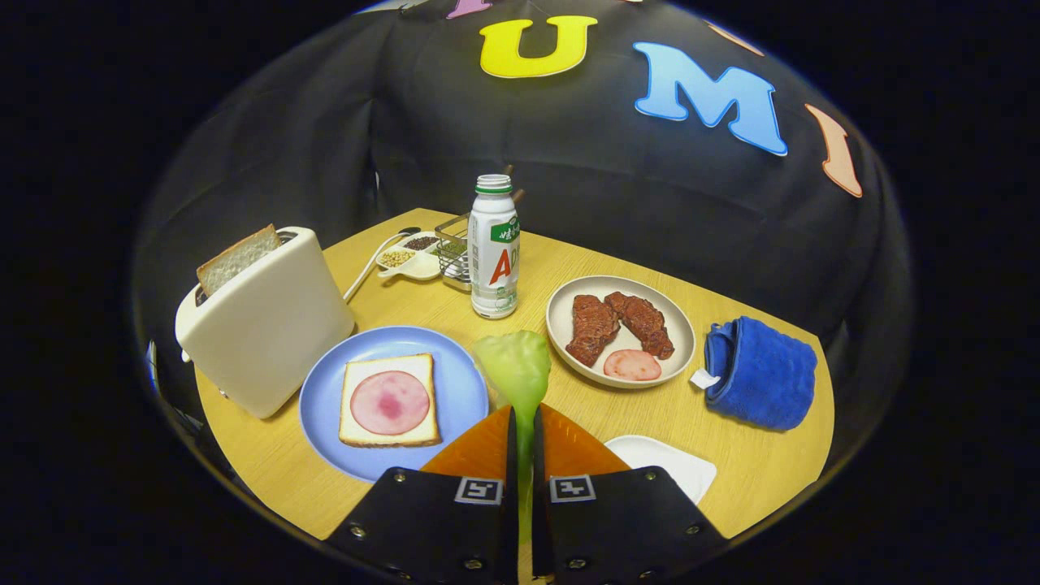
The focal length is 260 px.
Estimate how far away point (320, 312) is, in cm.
23.2
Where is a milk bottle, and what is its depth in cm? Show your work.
Pixel: (495, 252)
Edges: (467, 247), (518, 247)
Apparent size = 518 - 467 = 51 px
Actual size ≈ 6.1 cm
Distance = focal length · actual size / apparent size = 260 · 6.1 / 51 = 31.1 cm
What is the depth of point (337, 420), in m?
0.188
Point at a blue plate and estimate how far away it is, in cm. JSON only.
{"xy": [462, 390], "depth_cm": 24.1}
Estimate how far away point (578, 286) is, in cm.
38.9
